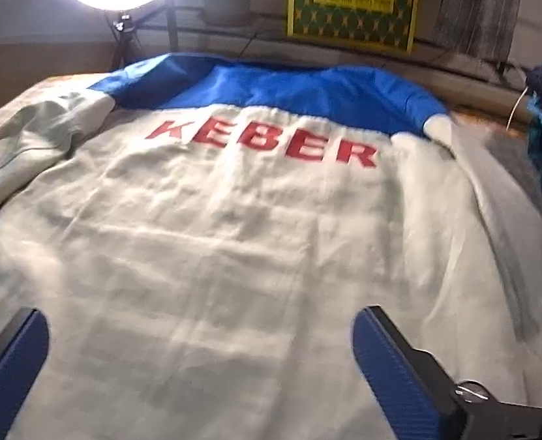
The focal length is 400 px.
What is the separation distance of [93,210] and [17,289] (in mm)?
114

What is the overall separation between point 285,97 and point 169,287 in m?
0.34

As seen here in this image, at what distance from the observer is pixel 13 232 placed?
35.5 centimetres

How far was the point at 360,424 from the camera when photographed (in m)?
0.24

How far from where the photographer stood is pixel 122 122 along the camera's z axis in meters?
0.51

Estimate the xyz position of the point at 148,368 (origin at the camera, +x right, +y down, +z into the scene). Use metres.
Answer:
(-0.082, 0.105, 0.261)

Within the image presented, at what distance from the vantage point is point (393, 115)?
19.89 inches

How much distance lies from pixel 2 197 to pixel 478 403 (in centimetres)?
47.4

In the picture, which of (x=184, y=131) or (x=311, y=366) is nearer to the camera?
(x=311, y=366)

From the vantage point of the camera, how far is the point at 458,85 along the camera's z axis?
3.238 ft

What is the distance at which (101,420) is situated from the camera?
0.753ft

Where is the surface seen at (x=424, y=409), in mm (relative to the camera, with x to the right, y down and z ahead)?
(35, 41, 79)

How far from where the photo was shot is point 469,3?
28.76 inches

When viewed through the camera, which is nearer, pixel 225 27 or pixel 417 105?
pixel 417 105

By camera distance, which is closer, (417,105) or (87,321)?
(87,321)

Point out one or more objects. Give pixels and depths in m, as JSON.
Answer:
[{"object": "large cream jacket", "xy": [242, 261], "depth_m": 0.338}]

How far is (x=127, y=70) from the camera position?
0.58 meters

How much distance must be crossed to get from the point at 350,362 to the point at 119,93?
46.8cm
